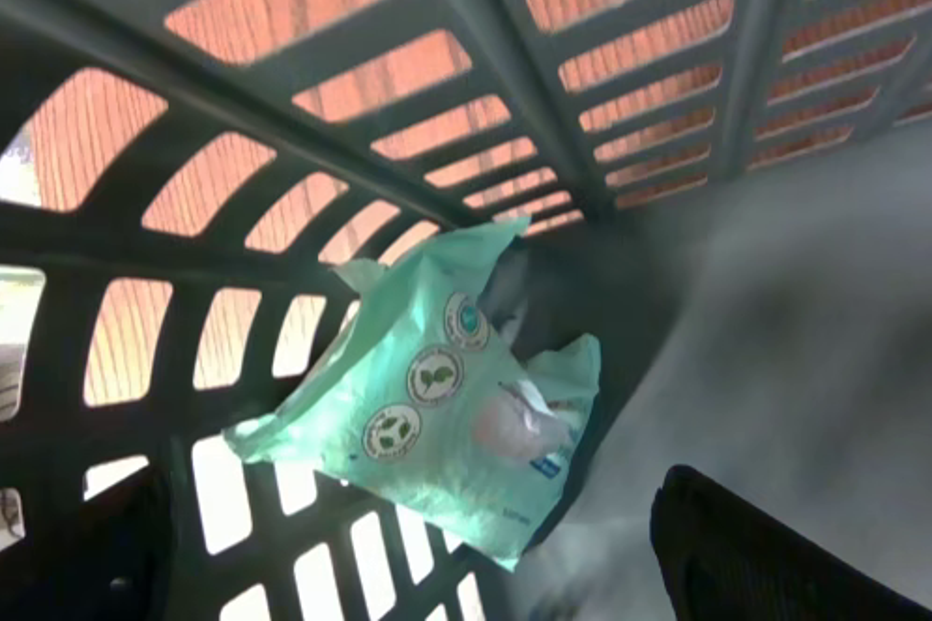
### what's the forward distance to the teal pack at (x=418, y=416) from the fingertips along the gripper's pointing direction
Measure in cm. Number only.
3.4

